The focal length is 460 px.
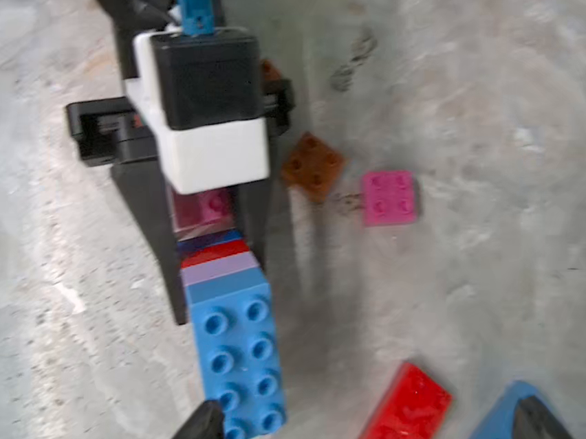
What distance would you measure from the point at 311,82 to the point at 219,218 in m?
0.12

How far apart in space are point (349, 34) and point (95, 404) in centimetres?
26.4

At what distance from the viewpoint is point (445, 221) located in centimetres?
30.0

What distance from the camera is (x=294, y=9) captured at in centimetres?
32.0

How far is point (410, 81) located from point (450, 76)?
30 mm

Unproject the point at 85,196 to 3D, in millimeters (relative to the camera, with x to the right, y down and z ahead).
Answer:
(-123, -15, 304)

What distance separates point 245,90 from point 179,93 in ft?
0.07

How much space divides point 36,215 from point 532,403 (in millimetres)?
292

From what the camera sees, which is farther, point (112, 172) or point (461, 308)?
point (461, 308)

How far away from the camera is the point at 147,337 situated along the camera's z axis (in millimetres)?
294

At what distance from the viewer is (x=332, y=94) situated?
1.023 feet

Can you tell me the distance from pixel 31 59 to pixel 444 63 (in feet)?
0.91

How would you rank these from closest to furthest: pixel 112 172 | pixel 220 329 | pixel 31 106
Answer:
pixel 220 329, pixel 112 172, pixel 31 106

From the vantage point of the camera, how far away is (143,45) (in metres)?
0.16

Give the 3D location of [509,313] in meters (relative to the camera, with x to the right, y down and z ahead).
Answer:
(0.141, 0.056, 0.292)

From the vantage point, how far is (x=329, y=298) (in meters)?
0.29

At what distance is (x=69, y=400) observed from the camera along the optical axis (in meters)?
0.29

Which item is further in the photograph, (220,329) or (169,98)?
(220,329)

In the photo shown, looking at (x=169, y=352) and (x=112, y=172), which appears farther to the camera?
(x=169, y=352)

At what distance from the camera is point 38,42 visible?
0.32 m

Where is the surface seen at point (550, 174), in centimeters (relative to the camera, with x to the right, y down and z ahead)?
(18.1, -2.9, 30.3)

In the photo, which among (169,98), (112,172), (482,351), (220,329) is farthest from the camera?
(482,351)

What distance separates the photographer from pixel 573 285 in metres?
0.29
